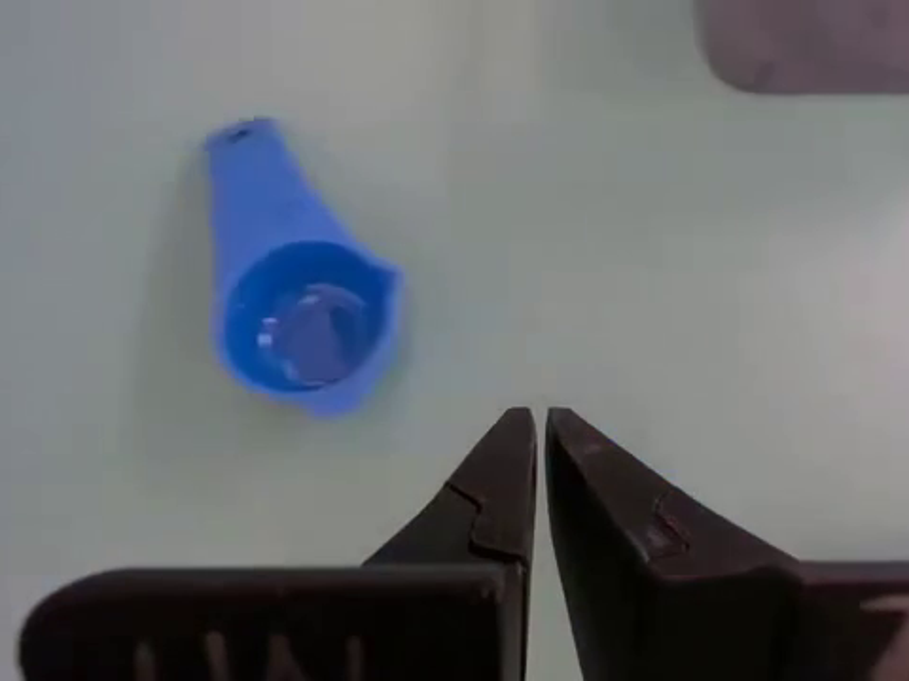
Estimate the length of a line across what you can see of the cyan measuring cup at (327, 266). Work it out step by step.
Physical span ≈ 5.8 cm
Opposite edges: (217, 270), (389, 264)
Apparent span = sqrt((389 - 217)^2 + (270 - 264)^2) = 172 px
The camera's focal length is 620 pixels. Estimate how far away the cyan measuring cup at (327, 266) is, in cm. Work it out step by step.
Distance = focal length * physical span / apparent span = 620 * 5.8 / 172 = 20.9 cm
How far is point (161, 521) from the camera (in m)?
0.215
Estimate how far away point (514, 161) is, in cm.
25.8
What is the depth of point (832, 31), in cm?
24.6
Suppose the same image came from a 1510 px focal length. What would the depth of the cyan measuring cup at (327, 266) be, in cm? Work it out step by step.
Distance = focal length * physical span / apparent span = 1510 * 5.8 / 172 = 50.9 cm
